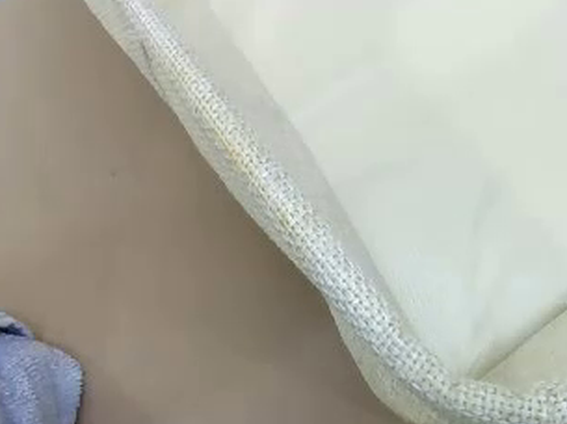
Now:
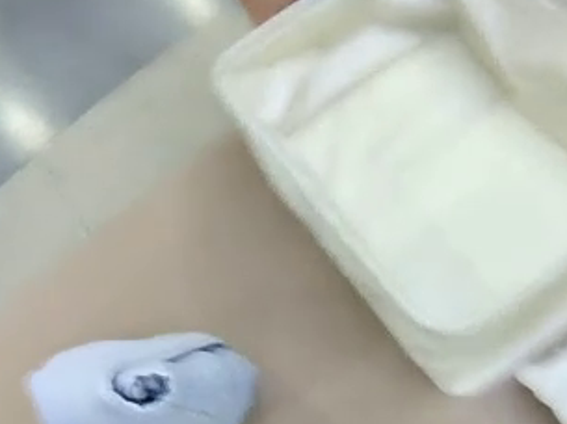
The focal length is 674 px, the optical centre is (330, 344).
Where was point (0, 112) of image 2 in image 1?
out of view
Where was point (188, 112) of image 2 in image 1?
out of view
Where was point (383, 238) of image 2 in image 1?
[329, 125]
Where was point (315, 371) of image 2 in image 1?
[186, 382]
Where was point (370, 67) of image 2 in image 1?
out of view
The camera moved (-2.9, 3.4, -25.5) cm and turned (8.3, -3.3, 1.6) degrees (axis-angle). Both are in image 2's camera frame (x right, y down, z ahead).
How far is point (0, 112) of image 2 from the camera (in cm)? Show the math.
In image 1: out of view, so can't triangulate
Depth ≈ 187.9 cm
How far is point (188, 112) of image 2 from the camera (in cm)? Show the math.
In image 1: out of view, so can't triangulate
Depth ≈ 169.7 cm
